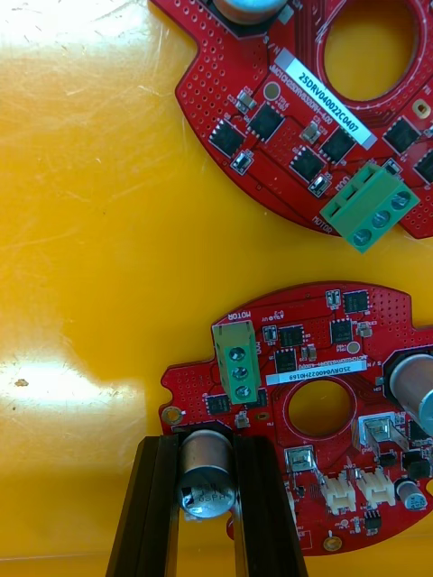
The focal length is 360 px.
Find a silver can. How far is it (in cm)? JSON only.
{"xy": [207, 481], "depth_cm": 8.9}
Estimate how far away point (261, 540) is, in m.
0.069
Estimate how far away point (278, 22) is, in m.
0.068
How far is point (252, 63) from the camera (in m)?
0.071
